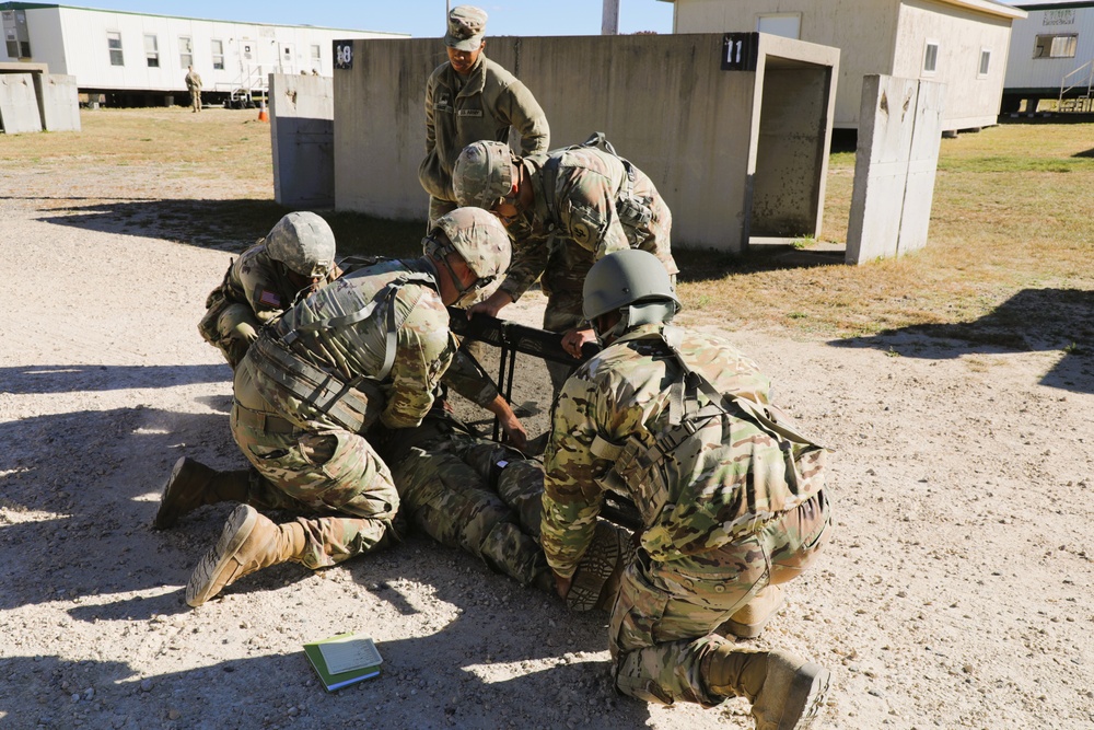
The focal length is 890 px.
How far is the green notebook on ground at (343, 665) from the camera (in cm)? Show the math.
Edges: (313, 668), (376, 647)
True size ≈ 22.0 cm
Apparent size = √((376 - 313)² + (668 - 647)²) = 66 px
Distance = focal length · true size / apparent size = 890 · 22.0 / 66 = 296.7 cm
